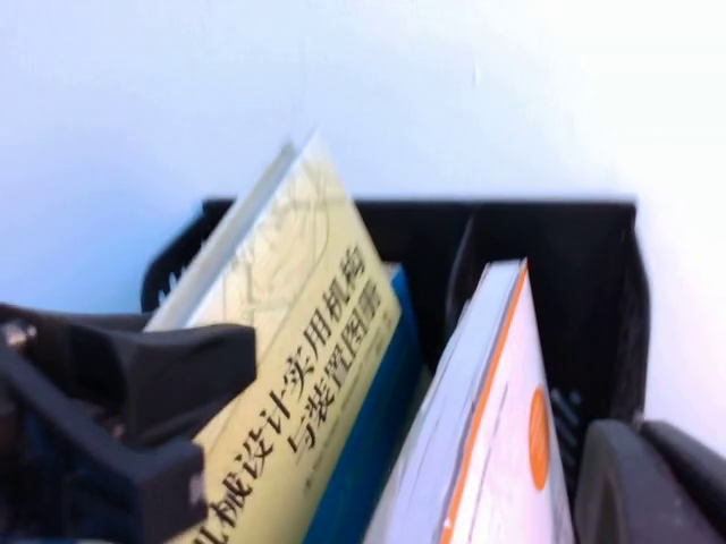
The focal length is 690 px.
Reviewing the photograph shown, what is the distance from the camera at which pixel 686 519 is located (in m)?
0.083

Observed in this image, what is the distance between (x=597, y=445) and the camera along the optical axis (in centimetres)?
11.0

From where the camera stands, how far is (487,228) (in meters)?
0.400

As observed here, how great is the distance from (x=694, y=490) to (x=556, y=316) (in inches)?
12.90

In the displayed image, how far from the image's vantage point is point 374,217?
421 millimetres

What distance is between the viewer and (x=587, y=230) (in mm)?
384

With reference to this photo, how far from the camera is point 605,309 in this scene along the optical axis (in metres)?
0.401

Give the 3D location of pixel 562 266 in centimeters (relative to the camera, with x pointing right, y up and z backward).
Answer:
(11.6, 1.1, -39.8)

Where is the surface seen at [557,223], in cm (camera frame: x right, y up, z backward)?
(11.0, 3.5, -38.8)

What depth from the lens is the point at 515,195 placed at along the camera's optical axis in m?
0.408

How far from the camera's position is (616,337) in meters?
0.404

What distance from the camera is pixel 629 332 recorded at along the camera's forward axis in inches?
14.76

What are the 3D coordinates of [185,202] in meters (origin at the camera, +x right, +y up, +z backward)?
(-0.127, 0.061, -0.498)
